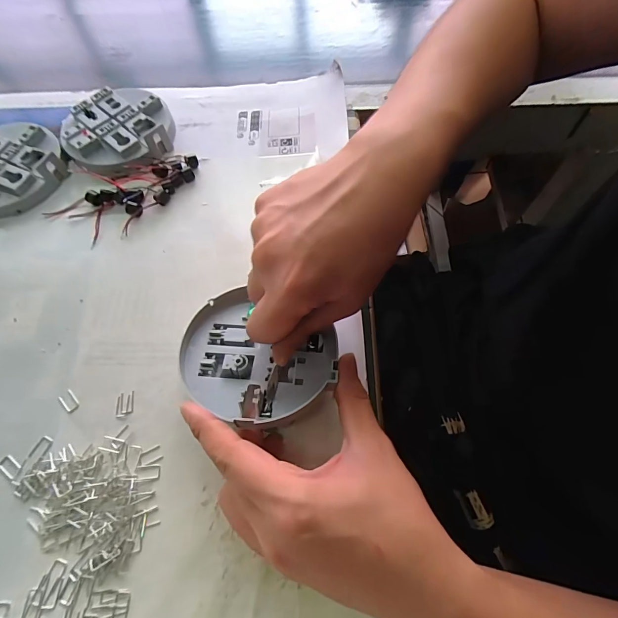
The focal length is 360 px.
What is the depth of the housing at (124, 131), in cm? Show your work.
Edge pixels: (59, 131), (175, 131)
Physical size ≈ 11.2 cm
Size in pixels = 175 − 59 = 116 px
Distance from the camera = focal length × physical size / size in pixels = 360 × 11.2 / 116 = 34.8 cm
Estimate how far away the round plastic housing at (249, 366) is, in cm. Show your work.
Edge pixels: (179, 357), (338, 357)
Physical size ≈ 10.6 cm
Size in pixels = 338 − 179 = 159 px
Distance from the camera = focal length × physical size / size in pixels = 360 × 10.6 / 159 = 24.0 cm
